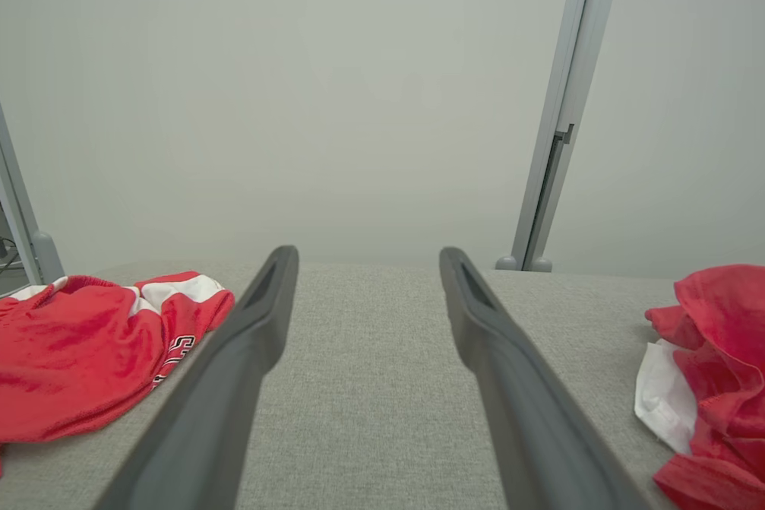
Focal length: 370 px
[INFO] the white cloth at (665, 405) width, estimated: 4.1 cm.
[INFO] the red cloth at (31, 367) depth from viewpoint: 24.4 cm.
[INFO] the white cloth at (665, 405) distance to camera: 25.3 cm.
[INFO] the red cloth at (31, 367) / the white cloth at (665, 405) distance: 43.7 cm.
